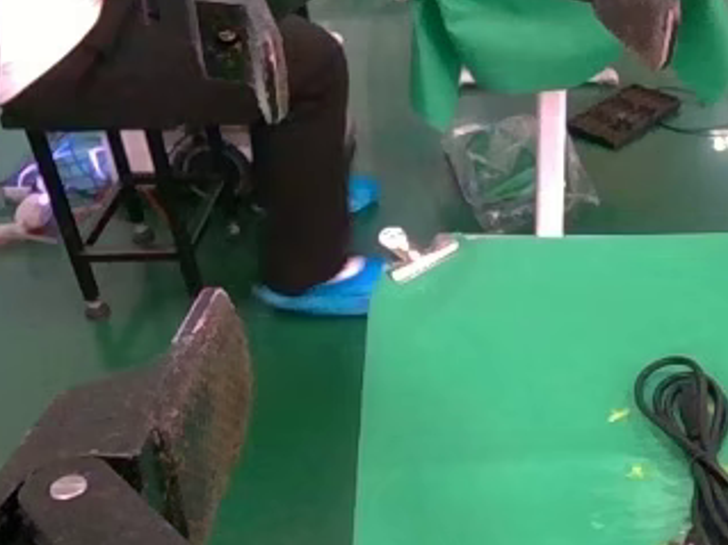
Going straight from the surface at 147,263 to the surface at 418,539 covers 4.2 feet.
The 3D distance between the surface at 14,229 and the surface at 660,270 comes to 4.7 feet.
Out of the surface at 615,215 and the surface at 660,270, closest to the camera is the surface at 660,270.
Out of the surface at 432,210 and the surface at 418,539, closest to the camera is the surface at 418,539.
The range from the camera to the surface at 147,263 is 5.7 feet.
